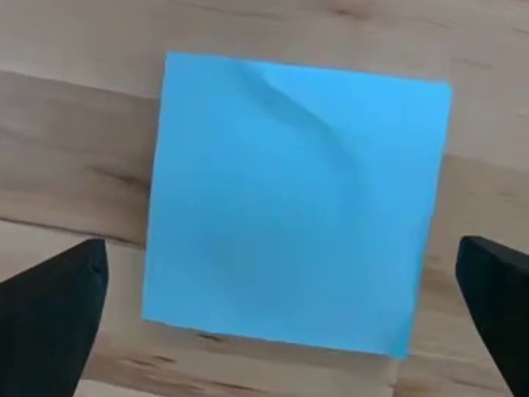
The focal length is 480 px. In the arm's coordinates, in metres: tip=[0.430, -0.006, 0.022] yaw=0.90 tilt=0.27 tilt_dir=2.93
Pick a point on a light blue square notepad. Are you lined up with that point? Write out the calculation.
Light blue square notepad: pixel (301, 146)
Going straight down, the gripper lands at: (292, 237)
Error right in the image ≈ 0.002 m
Error up in the image ≈ 0.025 m
Image right, in the arm's axes = (cos(yaw), sin(yaw)) = (cos(0.90), sin(0.90)) = (0.622, 0.783)
Image up, in the arm's axes = (-sin(yaw), cos(yaw)) = (-0.783, 0.622)
Move = error right × image right + error up × image up = 0.002 × (0.622, 0.783) + 0.025 × (-0.783, 0.622) = (-0.018, 0.017) m
New position = tip + move = (0.430, -0.006) + (-0.018, 0.017) = (0.412, 0.011) m
Length of the move = √((-0.018)² + 0.017²) = 0.025 m
Lined up (within 0.02 m)? 0.025 ≥ 0.02, so no
